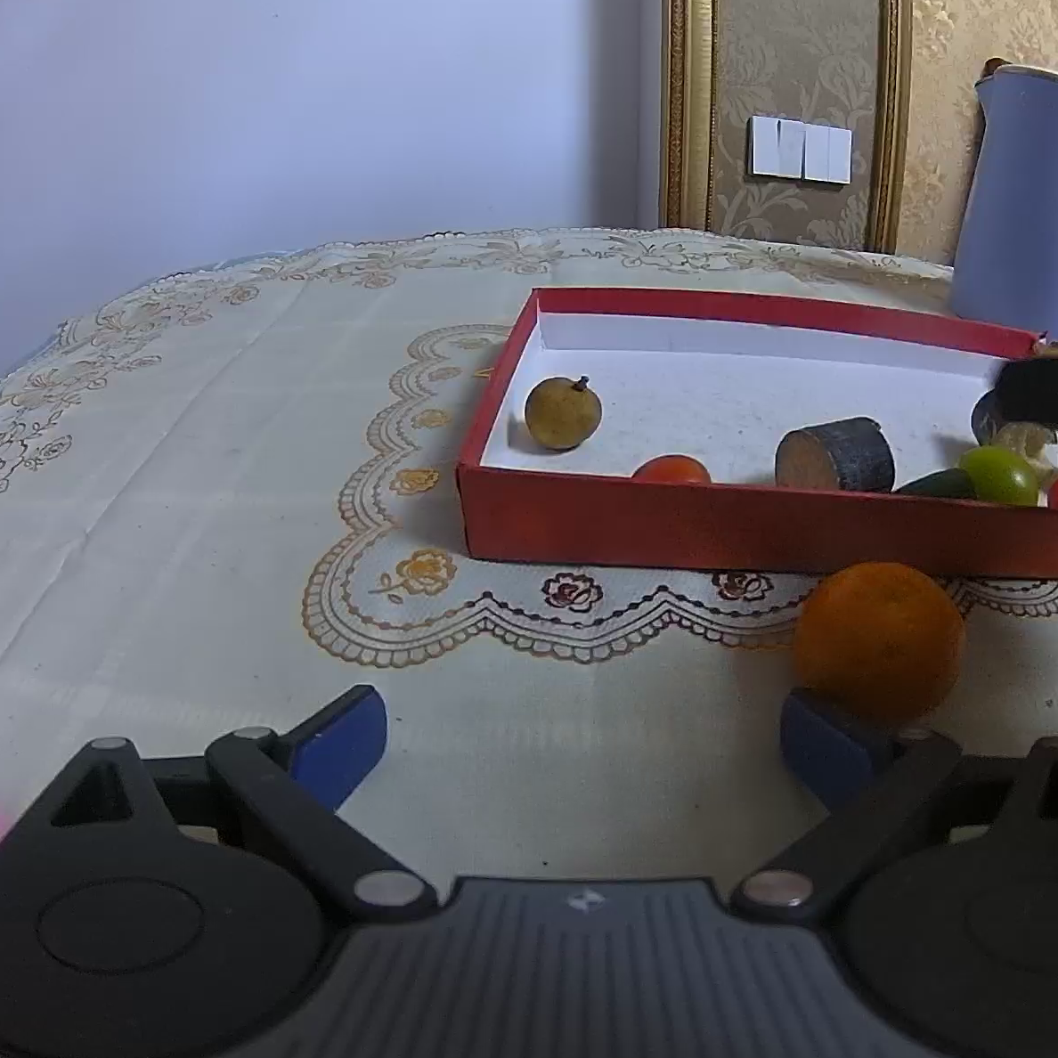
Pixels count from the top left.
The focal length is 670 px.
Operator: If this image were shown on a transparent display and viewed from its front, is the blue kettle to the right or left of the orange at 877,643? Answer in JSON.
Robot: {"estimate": "right"}
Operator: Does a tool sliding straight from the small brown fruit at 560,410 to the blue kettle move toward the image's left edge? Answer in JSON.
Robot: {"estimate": "no"}
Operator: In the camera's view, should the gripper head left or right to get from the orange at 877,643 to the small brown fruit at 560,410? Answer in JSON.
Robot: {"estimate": "left"}
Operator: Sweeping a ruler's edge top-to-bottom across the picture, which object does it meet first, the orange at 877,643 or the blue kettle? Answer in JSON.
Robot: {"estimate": "the blue kettle"}
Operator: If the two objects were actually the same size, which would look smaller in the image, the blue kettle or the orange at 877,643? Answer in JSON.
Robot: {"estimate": "the blue kettle"}
